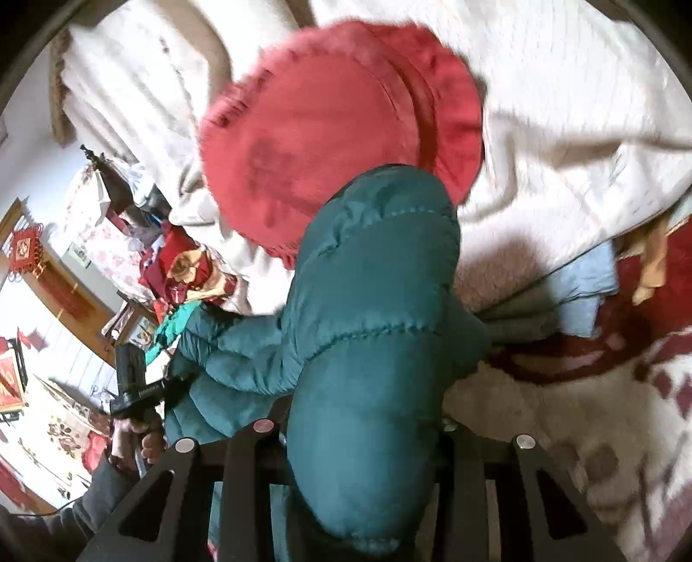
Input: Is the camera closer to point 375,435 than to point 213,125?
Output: yep
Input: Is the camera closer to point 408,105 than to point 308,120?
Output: yep
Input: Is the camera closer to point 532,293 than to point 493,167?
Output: yep
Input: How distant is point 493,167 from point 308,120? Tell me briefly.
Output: My estimate is 20.8 centimetres.
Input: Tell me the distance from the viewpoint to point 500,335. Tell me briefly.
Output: It's 20.6 centimetres away.
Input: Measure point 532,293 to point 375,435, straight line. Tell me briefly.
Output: ~20.2 centimetres
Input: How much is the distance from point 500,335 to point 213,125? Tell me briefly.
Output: Just about 45.4 centimetres.
